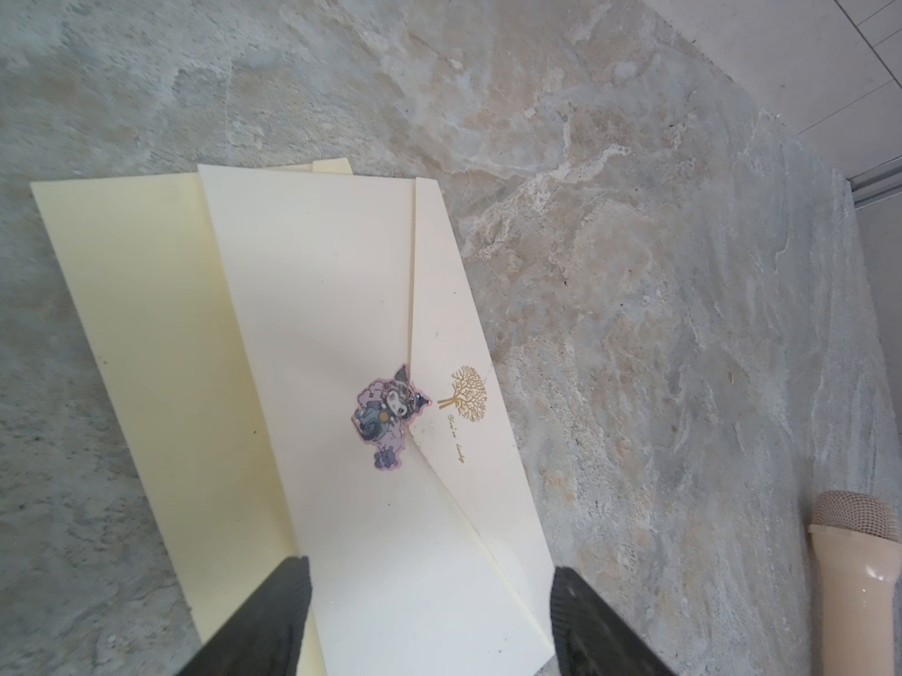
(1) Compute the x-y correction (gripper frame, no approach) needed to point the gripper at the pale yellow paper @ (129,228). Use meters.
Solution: 0.10 meters to the left and 0.07 meters up
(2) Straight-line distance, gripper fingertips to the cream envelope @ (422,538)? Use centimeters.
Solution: 6 centimeters
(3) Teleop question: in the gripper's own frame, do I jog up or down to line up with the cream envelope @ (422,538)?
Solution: down
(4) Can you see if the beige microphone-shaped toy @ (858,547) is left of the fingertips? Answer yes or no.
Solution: no
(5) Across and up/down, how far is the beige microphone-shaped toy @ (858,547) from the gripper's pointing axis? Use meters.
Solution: 0.31 meters to the right and 0.14 meters down
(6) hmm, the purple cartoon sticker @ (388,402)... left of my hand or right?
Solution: left
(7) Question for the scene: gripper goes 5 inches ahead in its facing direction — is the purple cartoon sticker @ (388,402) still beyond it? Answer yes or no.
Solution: no
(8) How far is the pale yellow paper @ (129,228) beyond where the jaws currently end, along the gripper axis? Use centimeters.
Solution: 8 centimeters
